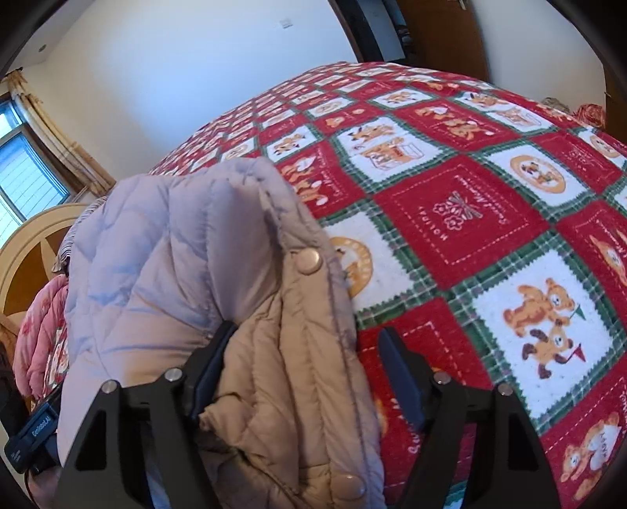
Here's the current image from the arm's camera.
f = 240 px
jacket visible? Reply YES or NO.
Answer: YES
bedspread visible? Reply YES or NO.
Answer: YES
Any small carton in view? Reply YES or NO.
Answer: NO
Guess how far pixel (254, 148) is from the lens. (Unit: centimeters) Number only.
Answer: 37.6
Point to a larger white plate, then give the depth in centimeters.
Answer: not in the image
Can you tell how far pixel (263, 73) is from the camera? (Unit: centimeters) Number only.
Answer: 151.2
